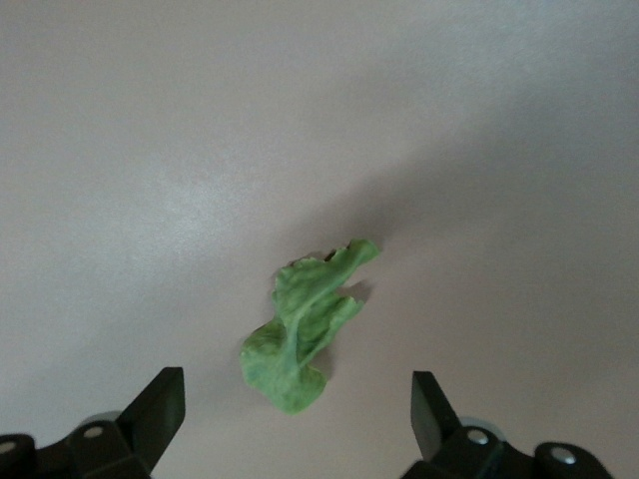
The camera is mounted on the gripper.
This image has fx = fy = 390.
Prompt: Which sits in front relative to the camera, the spot at (617, 289) or the spot at (349, 26)? Use a full sentence.
Response: Looking at the spot at (617, 289) and the spot at (349, 26), what sits nearer the lens is the spot at (349, 26).

Prompt: Tell me the distance between the camera and the lettuce located at (305, 329). Use a full sentence.
Response: The scene depth at the lettuce located at (305, 329) is 24.3 centimeters.

Prompt: Give me the range from the camera to the spot at (493, 451). Use a full sentence.
Response: The depth of the spot at (493, 451) is 10.0 centimeters.

